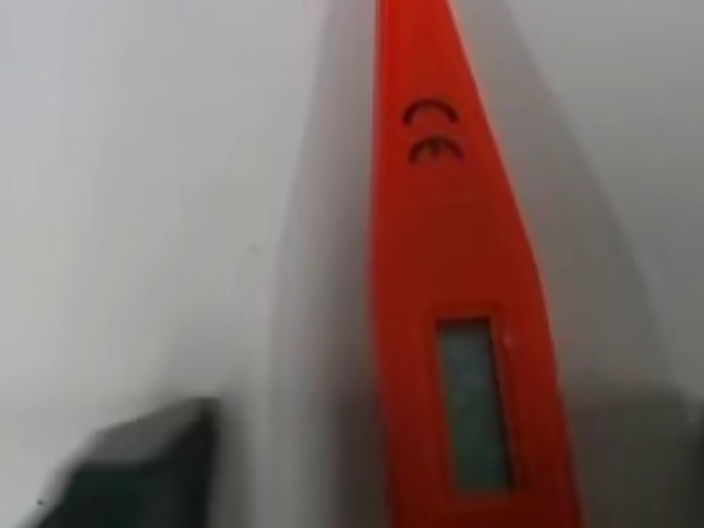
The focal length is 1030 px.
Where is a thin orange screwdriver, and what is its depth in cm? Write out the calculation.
Position in the image: (464, 462)
Opposite edges: (377, 394), (554, 369)
Span in the image = √((554 − 377)² + (394 − 369)²) = 179 px
Actual span ≈ 1.6 cm
Depth = focal length × actual span / span in the image = 1030 × 1.6 / 179 = 9.2 cm
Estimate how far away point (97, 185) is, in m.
0.111
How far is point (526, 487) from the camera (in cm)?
8.8
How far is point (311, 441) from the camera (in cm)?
10.4
